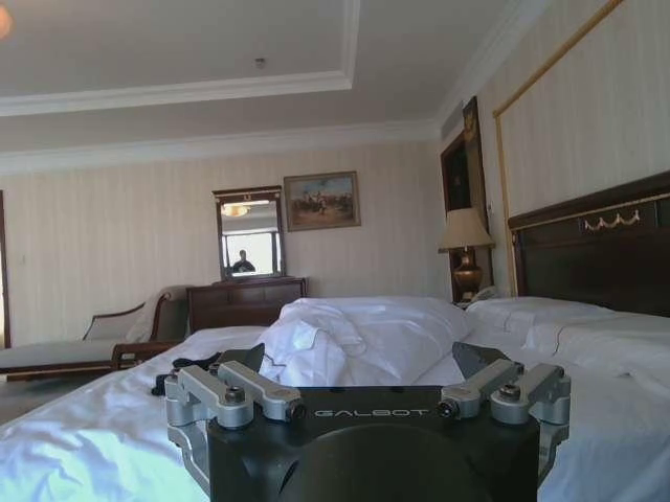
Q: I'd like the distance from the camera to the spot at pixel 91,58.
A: around 3014 mm
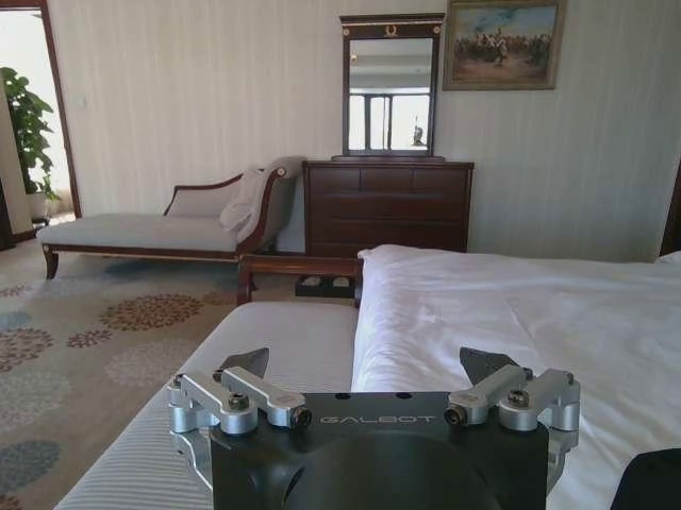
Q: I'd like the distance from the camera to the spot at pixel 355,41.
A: around 3099 mm
